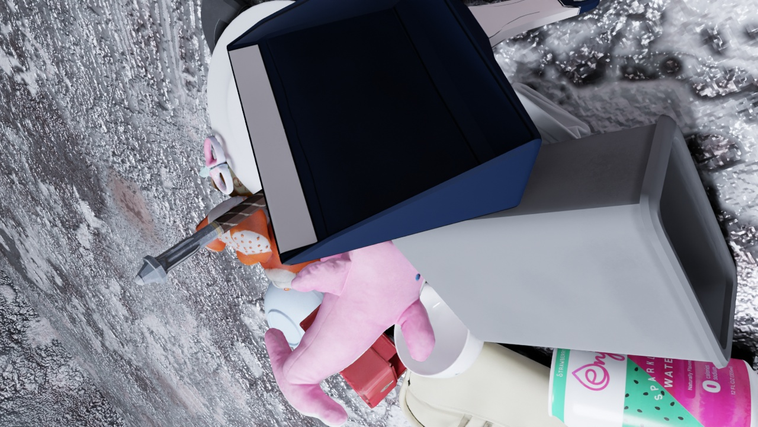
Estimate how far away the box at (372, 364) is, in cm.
71.6
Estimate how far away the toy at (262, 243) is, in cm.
72.9
